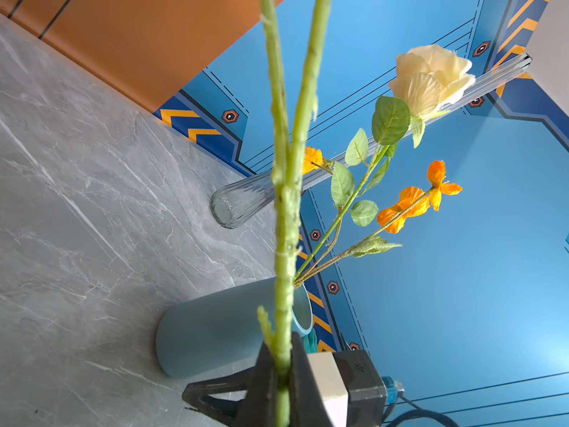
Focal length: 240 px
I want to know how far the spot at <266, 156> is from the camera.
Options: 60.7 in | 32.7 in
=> 32.7 in
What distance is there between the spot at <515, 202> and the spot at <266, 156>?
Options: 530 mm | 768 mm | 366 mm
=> 768 mm
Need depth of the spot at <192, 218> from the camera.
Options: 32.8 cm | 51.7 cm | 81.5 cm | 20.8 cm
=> 51.7 cm
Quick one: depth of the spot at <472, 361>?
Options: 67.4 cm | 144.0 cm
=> 67.4 cm
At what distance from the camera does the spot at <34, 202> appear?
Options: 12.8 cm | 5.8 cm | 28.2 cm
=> 28.2 cm
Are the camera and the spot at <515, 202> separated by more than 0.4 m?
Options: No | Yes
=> Yes
